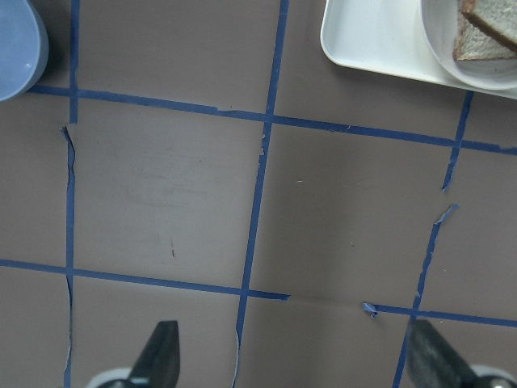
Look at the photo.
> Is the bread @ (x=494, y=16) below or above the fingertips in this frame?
The bread @ (x=494, y=16) appears above the fingertips in the frame.
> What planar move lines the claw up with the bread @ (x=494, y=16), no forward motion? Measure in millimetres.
Go 237 mm to the right and 222 mm up.
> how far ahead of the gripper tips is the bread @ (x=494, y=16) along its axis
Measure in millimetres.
258 mm ahead.
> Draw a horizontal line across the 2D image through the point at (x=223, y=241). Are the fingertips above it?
No.
